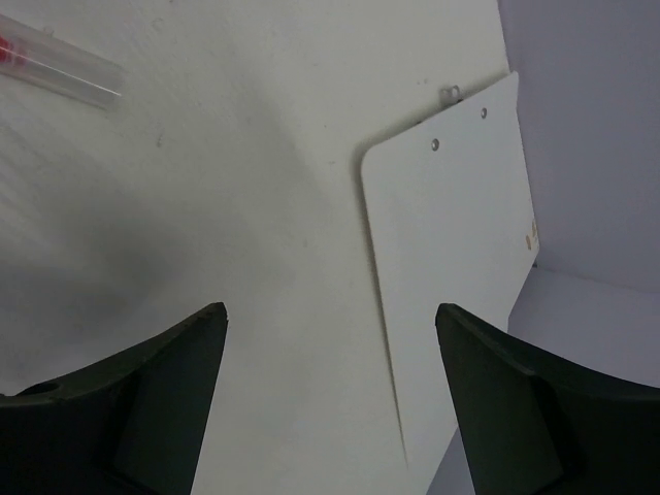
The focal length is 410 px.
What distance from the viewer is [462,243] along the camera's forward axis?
0.37m

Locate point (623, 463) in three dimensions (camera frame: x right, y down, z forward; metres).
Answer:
(0.041, 0.030, 0.057)

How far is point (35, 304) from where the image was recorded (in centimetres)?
13.6

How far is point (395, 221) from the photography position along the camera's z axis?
28.2 centimetres

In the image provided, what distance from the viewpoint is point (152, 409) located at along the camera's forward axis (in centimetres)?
8.9

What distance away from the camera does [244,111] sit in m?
0.18

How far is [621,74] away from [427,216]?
19.2 cm

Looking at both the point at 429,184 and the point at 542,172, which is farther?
the point at 542,172

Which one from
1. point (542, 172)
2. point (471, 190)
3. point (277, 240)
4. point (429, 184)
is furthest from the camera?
point (542, 172)

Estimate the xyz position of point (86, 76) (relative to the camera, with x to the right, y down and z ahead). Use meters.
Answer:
(-0.083, -0.058, 0.134)

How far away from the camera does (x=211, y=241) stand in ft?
0.59

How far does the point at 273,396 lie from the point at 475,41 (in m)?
0.30

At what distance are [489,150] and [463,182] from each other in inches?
2.06

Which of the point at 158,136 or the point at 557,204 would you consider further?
the point at 557,204

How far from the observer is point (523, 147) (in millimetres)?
427

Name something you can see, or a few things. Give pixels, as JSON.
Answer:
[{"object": "clear pen", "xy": [57, 57]}]

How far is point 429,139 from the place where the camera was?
295 mm

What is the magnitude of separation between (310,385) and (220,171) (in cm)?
14.2
